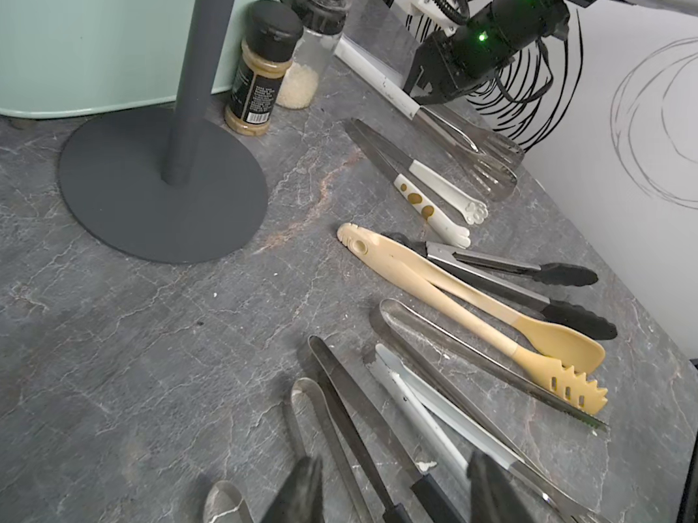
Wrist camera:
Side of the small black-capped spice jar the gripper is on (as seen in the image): right
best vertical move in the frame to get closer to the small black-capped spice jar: up
